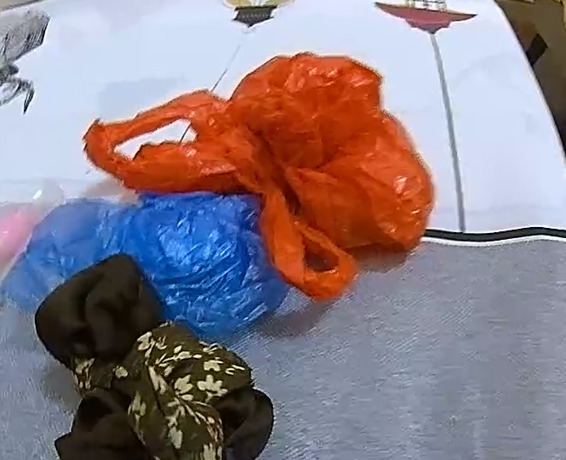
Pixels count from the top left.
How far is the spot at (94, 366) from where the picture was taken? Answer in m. Maybe 0.130 m.
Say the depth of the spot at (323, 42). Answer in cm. The depth is 34.0 cm.
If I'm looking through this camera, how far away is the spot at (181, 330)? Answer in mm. Somewhere near 133 mm.
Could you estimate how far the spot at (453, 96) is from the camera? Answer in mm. Somewhere near 273 mm.
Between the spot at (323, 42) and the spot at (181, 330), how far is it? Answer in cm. approx 26.4 cm
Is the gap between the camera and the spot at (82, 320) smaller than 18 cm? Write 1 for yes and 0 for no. 1
